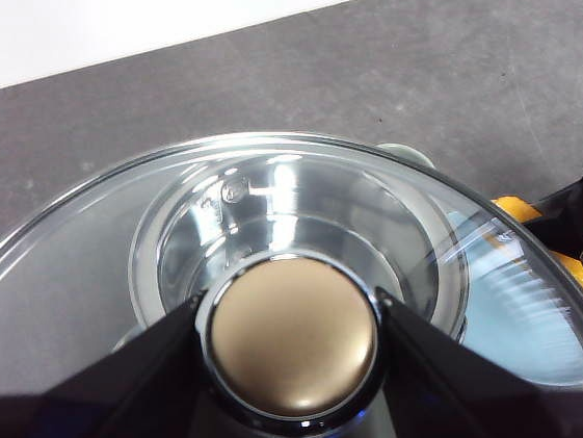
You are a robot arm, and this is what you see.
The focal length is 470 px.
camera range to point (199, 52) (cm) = 71.7
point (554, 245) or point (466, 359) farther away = point (554, 245)
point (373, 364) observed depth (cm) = 10.0
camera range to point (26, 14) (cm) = 60.6
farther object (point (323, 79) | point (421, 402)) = point (323, 79)
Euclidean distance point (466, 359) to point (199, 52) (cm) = 70.8
